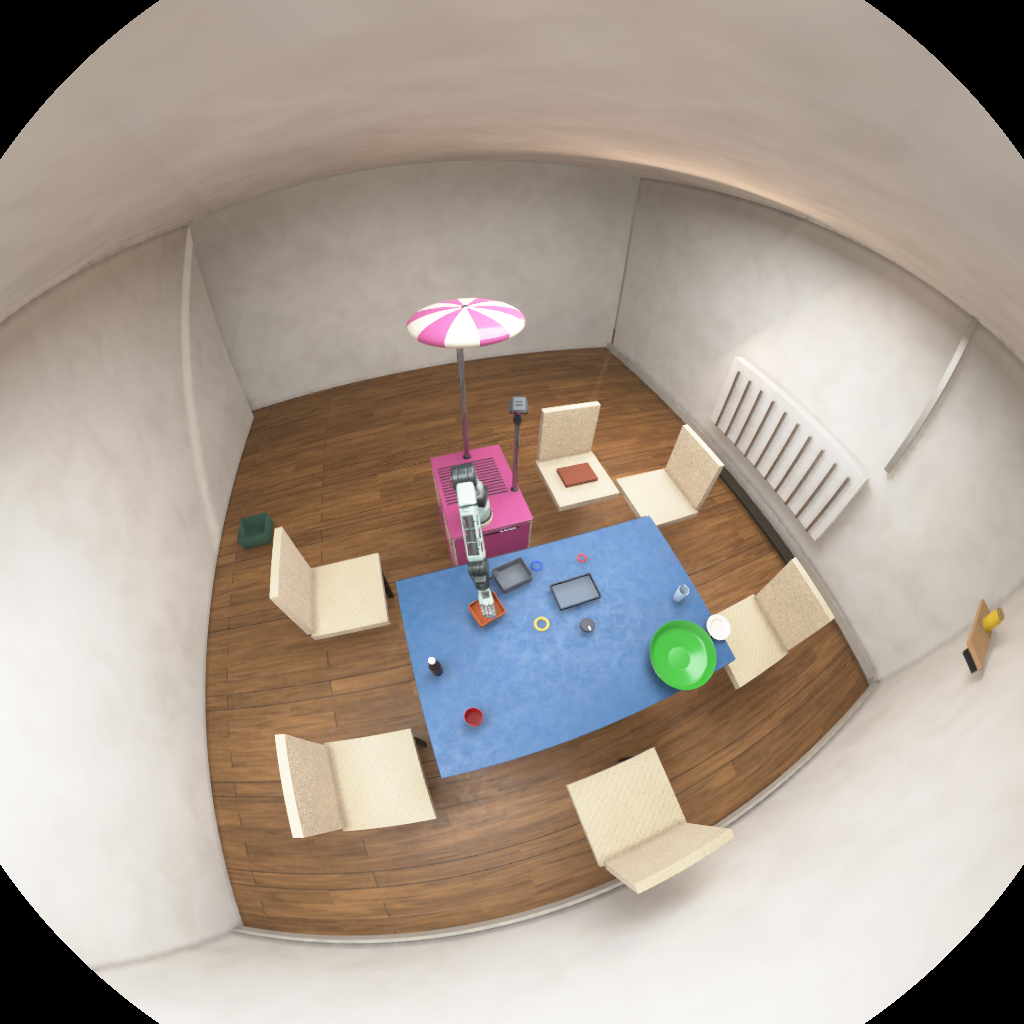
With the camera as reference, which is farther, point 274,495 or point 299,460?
point 299,460

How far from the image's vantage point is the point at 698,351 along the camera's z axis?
3514 mm

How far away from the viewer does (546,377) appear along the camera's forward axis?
4593 millimetres

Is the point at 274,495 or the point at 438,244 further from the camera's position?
the point at 438,244

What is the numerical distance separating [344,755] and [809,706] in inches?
126.00

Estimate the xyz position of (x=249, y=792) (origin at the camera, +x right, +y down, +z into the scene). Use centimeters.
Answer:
(-173.7, 185.6, 154.4)

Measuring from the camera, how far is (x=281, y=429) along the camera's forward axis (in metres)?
3.867

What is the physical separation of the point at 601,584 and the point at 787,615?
1.247 meters

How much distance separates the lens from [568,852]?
1522 millimetres

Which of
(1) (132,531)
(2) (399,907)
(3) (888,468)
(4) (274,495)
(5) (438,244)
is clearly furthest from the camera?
(5) (438,244)

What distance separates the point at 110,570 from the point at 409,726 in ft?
7.062

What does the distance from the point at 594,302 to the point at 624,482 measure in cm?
340.5

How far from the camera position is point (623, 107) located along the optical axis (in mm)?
542

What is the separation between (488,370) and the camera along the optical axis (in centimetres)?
467.0

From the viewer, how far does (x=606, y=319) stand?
16.224ft

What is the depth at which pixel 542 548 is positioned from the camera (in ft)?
6.608

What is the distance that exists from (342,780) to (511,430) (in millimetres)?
3391

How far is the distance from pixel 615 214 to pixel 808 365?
3203mm

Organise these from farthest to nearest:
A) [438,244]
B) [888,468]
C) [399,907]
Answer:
[438,244] → [888,468] → [399,907]

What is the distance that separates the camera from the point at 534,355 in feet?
16.388

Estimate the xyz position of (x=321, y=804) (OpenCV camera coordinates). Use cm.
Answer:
(-82.6, 126.8, 112.5)

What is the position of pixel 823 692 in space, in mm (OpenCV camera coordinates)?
(2515, 1457, 2032)

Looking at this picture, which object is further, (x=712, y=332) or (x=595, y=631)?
(x=712, y=332)
